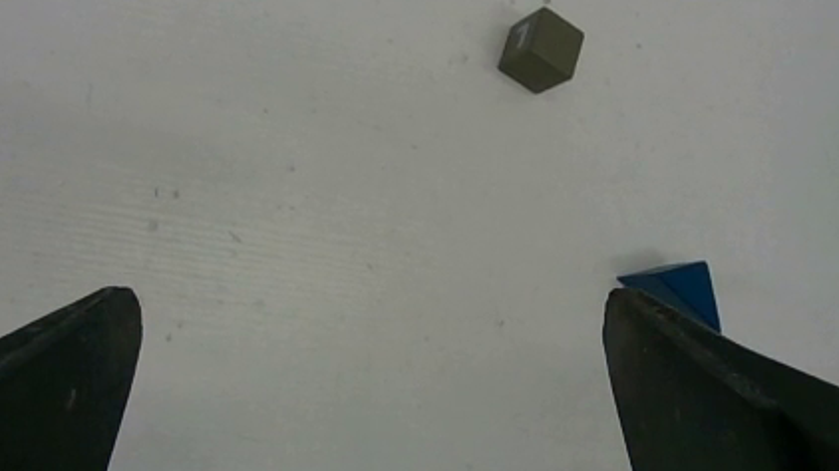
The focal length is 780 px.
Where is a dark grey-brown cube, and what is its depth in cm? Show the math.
Pixel: (541, 48)
Endpoints: (520, 84), (564, 18)
Size in the image = sqrt((564 - 520)^2 + (84 - 18)^2) = 79 px
True size: about 4.1 cm
Distance from the camera = focal length * true size / size in the image = 780 * 4.1 / 79 = 40.5 cm
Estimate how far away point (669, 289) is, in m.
0.42
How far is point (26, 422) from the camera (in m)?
0.11
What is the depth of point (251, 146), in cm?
34.1
